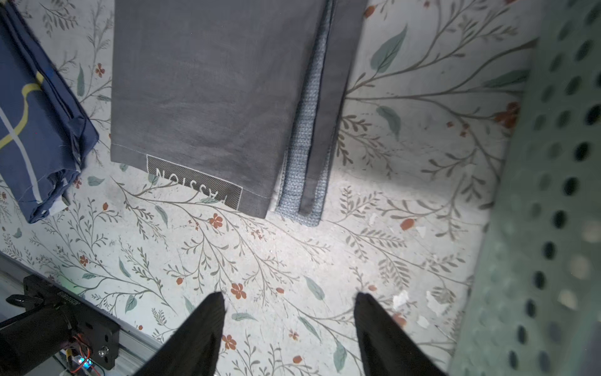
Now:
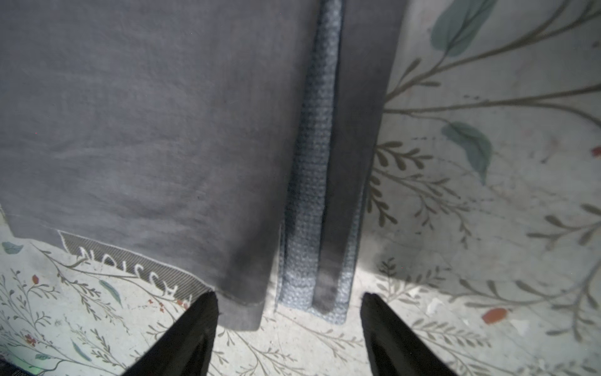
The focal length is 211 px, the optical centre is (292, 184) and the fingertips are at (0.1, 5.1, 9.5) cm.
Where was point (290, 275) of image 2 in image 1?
[287, 189]
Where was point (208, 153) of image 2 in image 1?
[249, 111]
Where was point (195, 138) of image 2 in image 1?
[243, 103]
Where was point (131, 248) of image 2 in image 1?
[193, 166]
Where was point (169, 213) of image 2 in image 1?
[221, 144]
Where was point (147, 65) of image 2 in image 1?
[225, 61]
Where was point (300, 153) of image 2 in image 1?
[299, 114]
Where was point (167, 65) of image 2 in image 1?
[235, 62]
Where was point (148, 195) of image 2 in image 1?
[210, 133]
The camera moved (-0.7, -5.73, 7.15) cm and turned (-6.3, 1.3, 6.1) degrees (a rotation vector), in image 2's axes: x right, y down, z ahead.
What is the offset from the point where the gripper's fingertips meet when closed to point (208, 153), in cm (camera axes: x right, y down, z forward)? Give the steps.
In image 1: (249, 111)
Lens distortion: small, but non-square pixels can throw off triangulation
Depth ≈ 9.6 cm
Right of the camera = (x − centre x) × depth / focal length = (208 − 292) × 9.6 / 211 = -3.8 cm
Down from the camera = (y − centre y) × depth / focal length = (153 − 184) × 9.6 / 211 = -1.4 cm
Offset = (right, down, depth) − fingertips = (-3.8, -1.4, 9.6) − (0.1, 5.1, 9.5) = (-3.9, -6.5, 0.1) cm
Between the fingers? no
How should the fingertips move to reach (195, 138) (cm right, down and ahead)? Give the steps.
In image 1: (243, 103)
Lens distortion: small, but non-square pixels can throw off triangulation
Depth ≈ 9.5 cm
Right of the camera = (x − centre x) × depth / focal length = (195 − 292) × 9.5 / 211 = -4.4 cm
Down from the camera = (y − centre y) × depth / focal length = (138 − 184) × 9.5 / 211 = -2.1 cm
Offset = (right, down, depth) − fingertips = (-4.4, -2.1, 9.5) − (0.1, 5.1, 9.5) = (-4.5, -7.2, 0.0) cm
Between the fingers? no
